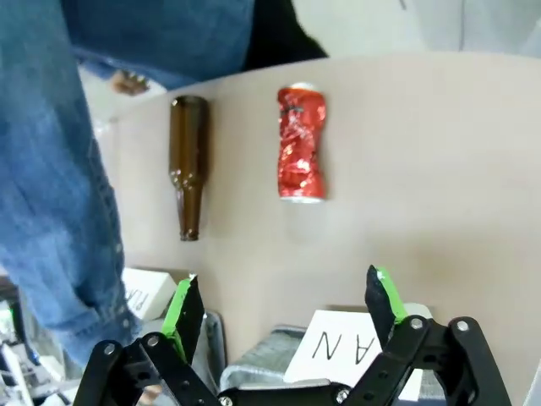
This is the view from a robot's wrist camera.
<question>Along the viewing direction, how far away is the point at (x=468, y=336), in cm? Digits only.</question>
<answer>8.1</answer>
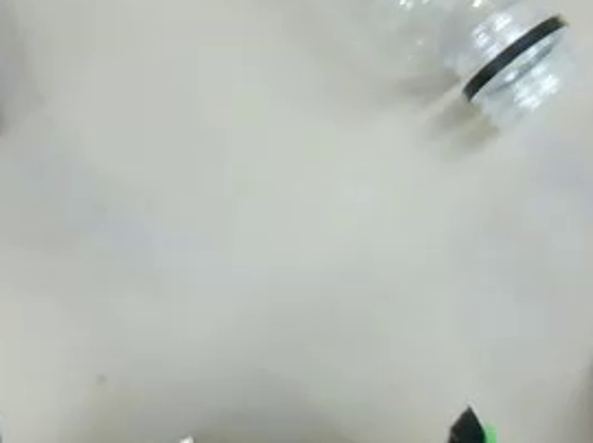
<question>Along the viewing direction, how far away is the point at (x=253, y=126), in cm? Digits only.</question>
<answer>27.1</answer>
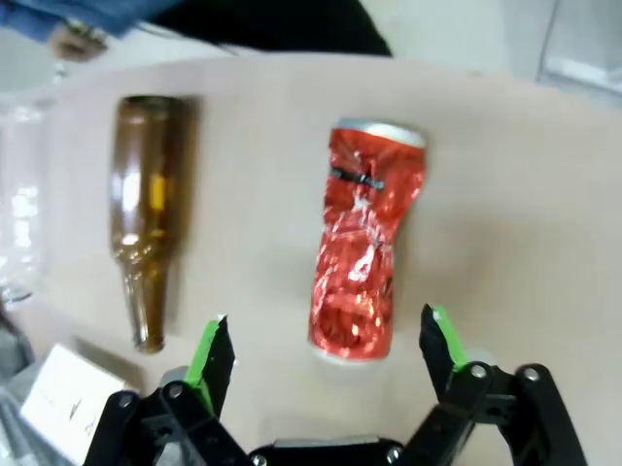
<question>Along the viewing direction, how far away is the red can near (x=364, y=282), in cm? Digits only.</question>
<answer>16.8</answer>
